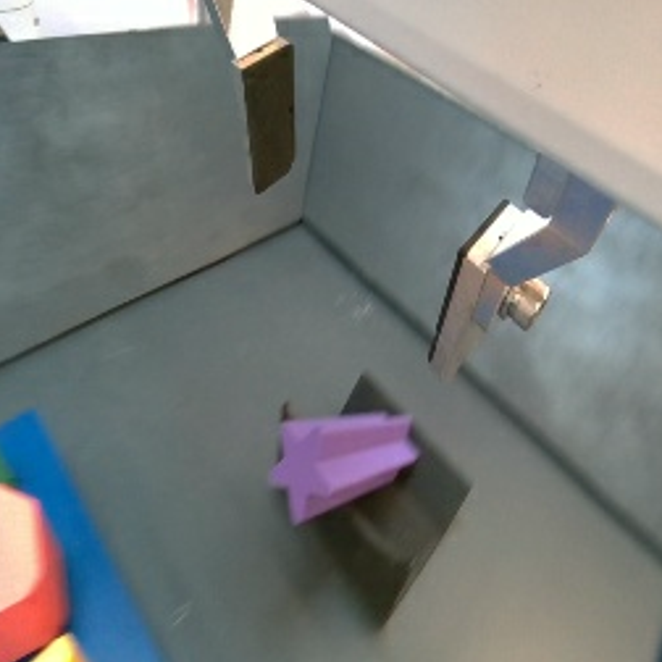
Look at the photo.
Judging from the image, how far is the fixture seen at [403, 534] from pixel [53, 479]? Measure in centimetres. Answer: 25.5 cm.
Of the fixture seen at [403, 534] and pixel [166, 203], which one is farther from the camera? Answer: Pixel [166, 203].
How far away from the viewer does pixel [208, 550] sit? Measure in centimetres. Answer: 30.7 cm.
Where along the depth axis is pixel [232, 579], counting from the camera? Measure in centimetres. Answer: 29.7 cm.
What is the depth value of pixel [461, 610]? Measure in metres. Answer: 0.310 m.
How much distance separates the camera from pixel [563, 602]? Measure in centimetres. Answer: 32.7 cm.
